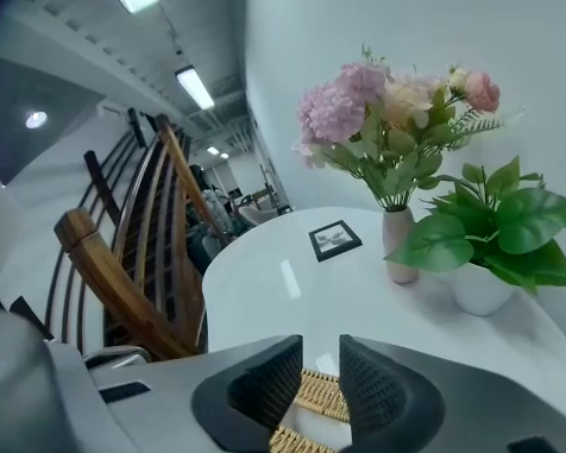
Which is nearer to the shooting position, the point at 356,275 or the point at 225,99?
the point at 356,275

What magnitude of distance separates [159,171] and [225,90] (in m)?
2.078

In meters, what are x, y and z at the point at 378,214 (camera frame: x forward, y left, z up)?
(0.495, -0.285, 0.041)

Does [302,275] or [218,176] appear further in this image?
[218,176]

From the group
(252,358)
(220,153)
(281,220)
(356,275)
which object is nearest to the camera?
(252,358)

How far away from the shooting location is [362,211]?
0.561m

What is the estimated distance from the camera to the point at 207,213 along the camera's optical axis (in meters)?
2.838

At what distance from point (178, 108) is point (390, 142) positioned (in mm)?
3925

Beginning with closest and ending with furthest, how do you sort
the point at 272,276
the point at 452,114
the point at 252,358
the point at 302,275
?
the point at 252,358
the point at 452,114
the point at 302,275
the point at 272,276

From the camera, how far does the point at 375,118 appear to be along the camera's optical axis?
133mm

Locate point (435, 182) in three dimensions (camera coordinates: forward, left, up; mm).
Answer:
(179, -190, 63)

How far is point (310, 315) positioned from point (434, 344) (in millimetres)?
196

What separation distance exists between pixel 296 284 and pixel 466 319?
31.4cm

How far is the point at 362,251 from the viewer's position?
37.5 centimetres

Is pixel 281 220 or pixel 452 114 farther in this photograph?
pixel 281 220

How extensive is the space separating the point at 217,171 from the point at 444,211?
4.758m

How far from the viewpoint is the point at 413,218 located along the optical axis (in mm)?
213

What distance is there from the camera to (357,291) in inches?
11.10

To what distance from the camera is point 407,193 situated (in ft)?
0.661

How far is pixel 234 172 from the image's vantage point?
444.1 centimetres

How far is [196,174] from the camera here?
12.350 feet

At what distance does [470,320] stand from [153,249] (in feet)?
6.120

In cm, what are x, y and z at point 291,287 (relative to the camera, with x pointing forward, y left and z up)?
(37.6, -1.7, -13.0)
